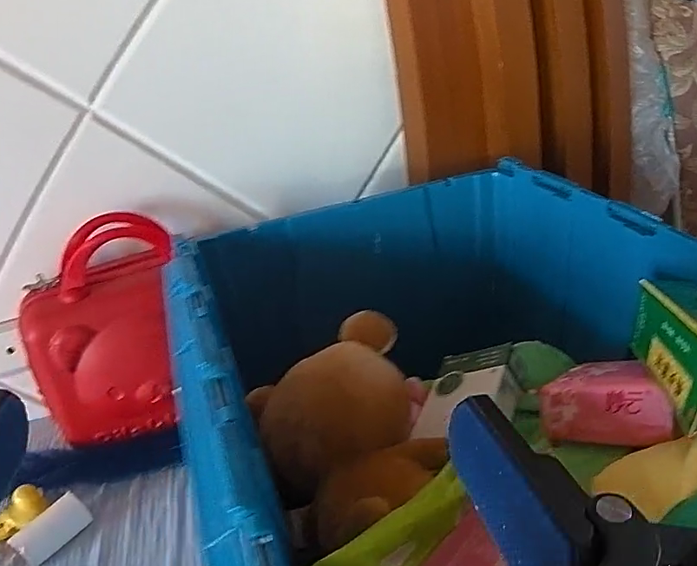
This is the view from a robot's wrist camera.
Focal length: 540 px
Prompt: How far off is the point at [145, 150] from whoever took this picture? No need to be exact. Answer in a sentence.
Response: I'd say 0.65 m.

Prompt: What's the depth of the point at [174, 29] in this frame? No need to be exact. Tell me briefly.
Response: 0.61 m or so.

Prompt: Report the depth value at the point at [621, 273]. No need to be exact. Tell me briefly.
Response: 0.45 m.

